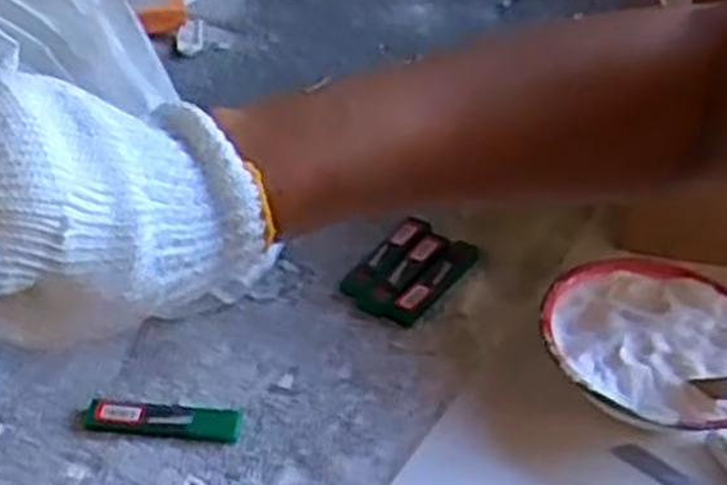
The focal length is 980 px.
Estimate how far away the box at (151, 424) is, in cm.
74.0
